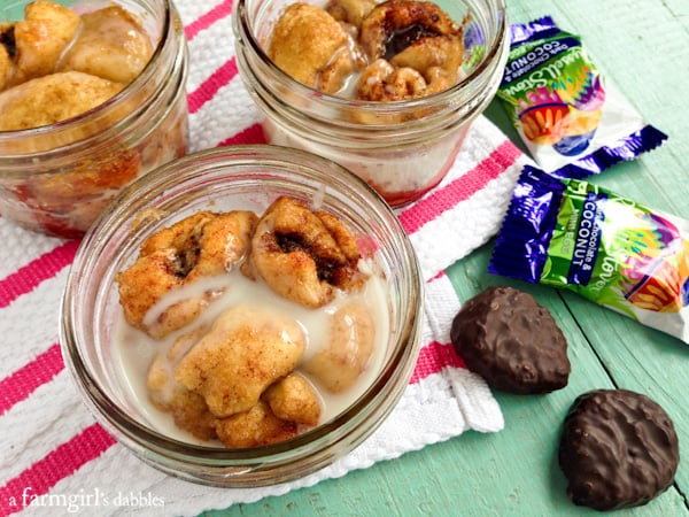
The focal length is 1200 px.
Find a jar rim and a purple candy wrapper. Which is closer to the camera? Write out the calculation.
Jar rim: pixel (198, 452), depth ≈ 27.8 cm
Purple candy wrapper: pixel (568, 105), depth ≈ 40.3 cm
Comparison: 27.8 < 40.3
Answer: jar rim
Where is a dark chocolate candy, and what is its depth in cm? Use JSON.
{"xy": [617, 449], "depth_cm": 34.3}
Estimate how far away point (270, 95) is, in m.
0.35
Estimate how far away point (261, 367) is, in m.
0.30
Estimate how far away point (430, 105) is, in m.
0.34
